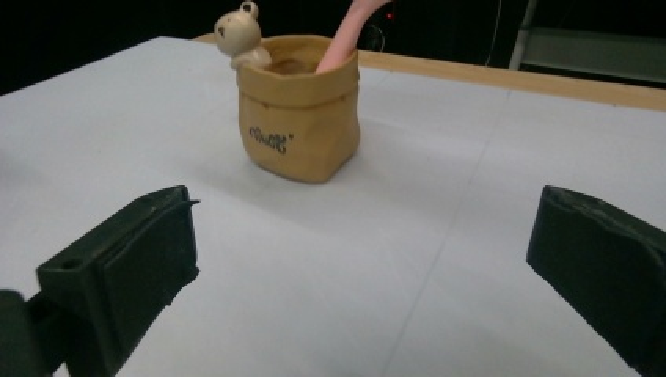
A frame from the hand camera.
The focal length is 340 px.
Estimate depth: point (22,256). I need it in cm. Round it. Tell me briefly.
The distance between the lens and point (22,256) is 20 cm.

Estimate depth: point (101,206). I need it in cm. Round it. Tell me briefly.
The distance between the lens and point (101,206) is 23 cm.

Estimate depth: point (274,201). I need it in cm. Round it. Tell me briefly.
The distance between the lens and point (274,201) is 22 cm.

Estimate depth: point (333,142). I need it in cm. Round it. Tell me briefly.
The distance between the lens and point (333,142) is 22 cm.

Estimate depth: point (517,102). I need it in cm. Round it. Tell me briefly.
The distance between the lens and point (517,102) is 30 cm.

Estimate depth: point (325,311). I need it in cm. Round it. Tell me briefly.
The distance between the lens and point (325,311) is 16 cm.

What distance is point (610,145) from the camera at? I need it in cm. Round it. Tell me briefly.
Point (610,145) is at a depth of 24 cm.

